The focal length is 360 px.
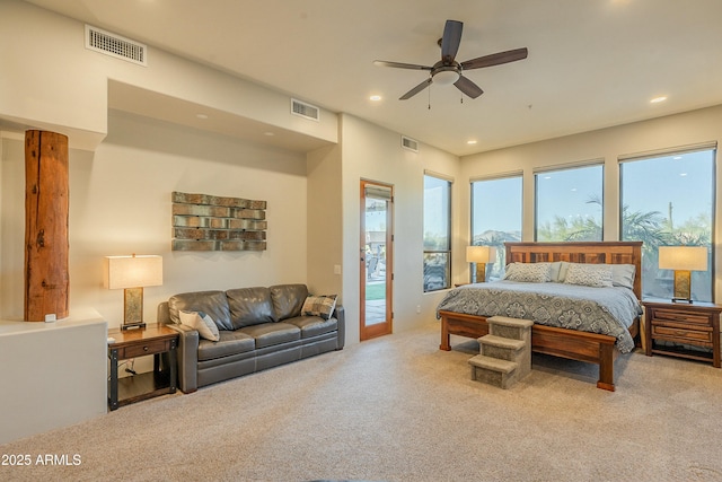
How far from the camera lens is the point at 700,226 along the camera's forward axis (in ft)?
16.1

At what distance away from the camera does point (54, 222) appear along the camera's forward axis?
3035mm

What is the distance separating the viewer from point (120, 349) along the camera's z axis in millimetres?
3158

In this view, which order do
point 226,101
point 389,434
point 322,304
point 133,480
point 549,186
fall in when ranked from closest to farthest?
1. point 133,480
2. point 389,434
3. point 226,101
4. point 322,304
5. point 549,186

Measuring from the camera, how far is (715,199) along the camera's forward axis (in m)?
4.77

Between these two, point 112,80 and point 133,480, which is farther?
point 112,80

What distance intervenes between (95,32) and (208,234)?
7.31 feet

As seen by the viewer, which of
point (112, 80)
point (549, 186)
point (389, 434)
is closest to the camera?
point (389, 434)

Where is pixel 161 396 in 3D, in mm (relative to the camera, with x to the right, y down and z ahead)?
(-1855, 1451, 3352)

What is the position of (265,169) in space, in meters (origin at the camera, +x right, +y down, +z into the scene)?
(-1.36, -1.01, 5.13)

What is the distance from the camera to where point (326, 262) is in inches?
207

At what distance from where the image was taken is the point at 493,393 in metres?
3.46

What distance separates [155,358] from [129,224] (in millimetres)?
1490

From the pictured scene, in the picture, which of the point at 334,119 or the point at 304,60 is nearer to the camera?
the point at 304,60

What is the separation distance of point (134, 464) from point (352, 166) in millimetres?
4043

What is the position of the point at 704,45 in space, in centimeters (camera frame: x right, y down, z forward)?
(316, -179, 331)

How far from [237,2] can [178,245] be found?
267cm

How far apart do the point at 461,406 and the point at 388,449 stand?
0.96m

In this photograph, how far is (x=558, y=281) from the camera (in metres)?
5.39

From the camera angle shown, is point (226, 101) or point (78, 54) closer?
point (78, 54)

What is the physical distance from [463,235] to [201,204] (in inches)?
198

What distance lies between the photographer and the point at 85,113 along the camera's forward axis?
304 centimetres

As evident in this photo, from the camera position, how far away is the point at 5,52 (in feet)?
8.89
